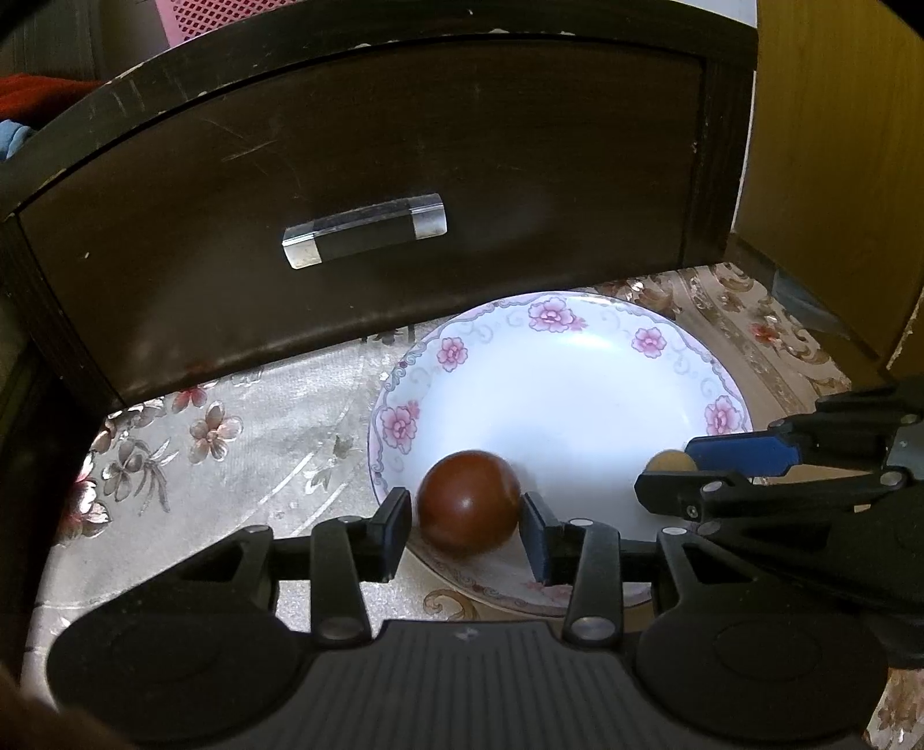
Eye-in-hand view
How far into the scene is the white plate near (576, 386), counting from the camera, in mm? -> 227 mm.
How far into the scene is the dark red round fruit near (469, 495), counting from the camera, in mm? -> 133 mm.
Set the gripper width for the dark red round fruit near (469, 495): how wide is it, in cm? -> 3.4 cm.
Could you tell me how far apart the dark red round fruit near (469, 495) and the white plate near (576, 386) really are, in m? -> 0.117 m.
